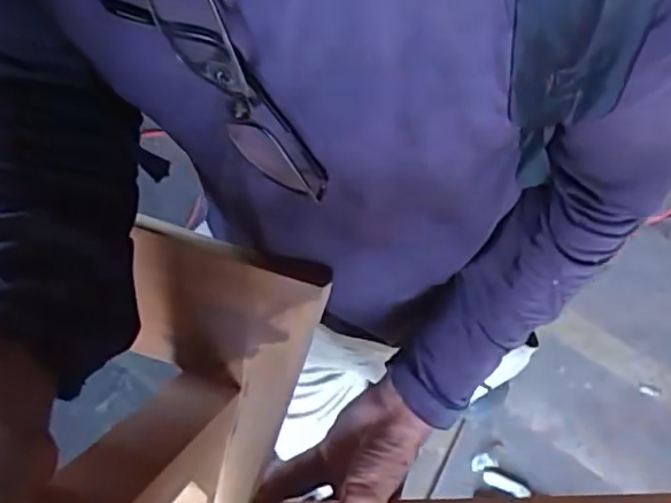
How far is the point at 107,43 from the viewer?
0.322 m

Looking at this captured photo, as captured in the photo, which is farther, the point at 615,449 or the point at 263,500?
the point at 615,449

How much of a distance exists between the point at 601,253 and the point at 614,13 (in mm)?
212

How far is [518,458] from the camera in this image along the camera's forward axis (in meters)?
1.325

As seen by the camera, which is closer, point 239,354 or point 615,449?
point 239,354

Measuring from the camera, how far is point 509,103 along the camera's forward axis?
28.7 centimetres

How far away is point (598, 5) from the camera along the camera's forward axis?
0.233m

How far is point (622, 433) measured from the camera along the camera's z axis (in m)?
1.299

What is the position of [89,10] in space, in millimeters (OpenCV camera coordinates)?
(-104, -103, 305)

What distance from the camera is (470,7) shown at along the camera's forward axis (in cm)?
24.4

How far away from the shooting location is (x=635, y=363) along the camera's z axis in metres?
1.348

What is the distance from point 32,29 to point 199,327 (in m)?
0.221

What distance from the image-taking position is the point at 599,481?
49.91 inches

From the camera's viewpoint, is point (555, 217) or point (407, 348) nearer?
point (555, 217)

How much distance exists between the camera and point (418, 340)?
0.505 m

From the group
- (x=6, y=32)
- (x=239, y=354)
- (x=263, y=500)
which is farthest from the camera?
(x=263, y=500)

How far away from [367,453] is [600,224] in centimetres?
24.4

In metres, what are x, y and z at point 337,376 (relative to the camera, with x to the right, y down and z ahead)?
(0.004, 0.162, 0.849)

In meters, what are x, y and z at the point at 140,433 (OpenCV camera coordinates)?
(-0.117, 0.112, 0.416)

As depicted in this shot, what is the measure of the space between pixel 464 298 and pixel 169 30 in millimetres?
277

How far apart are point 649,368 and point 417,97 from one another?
1.276 meters

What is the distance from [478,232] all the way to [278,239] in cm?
13.3

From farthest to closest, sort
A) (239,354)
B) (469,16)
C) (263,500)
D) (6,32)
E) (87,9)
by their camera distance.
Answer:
1. (263,500)
2. (239,354)
3. (6,32)
4. (87,9)
5. (469,16)
